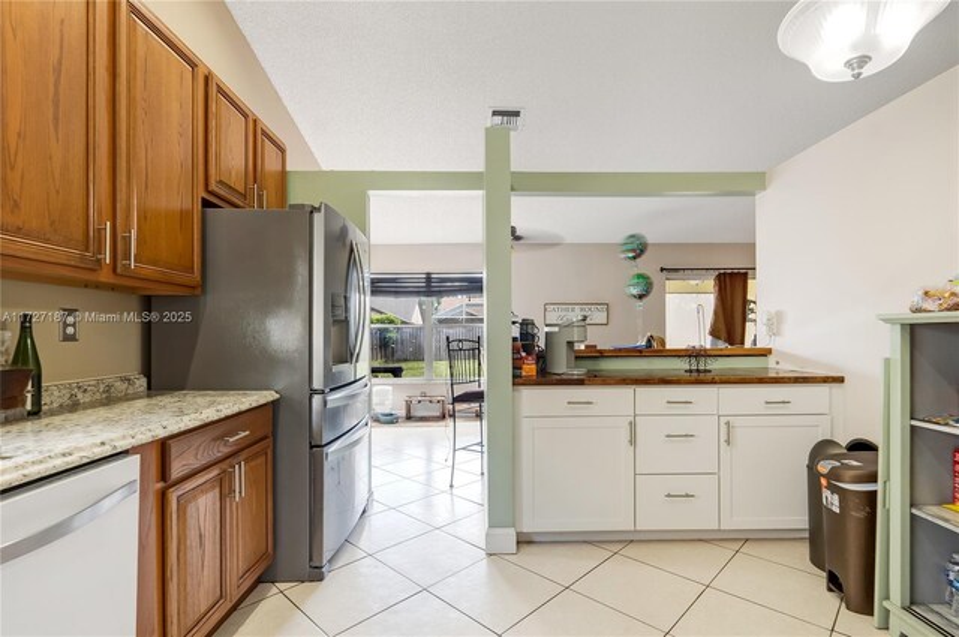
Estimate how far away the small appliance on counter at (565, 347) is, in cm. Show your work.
Opposite edges: (565, 321), (565, 373)
Physical span ~ 31.3 cm
Apparent span = 373 - 321 = 52 px
Focal length ~ 430 px
Distance from the camera = focal length * physical span / apparent span = 430 * 31.3 / 52 = 258.8 cm
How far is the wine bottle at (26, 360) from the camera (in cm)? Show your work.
Opposite edges: (20, 316), (38, 415)
Physical span ~ 30.8 cm
Apparent span = sqrt((38 - 20)**2 + (415 - 316)**2) = 101 px
Distance from the camera = focal length * physical span / apparent span = 430 * 30.8 / 101 = 131.1 cm
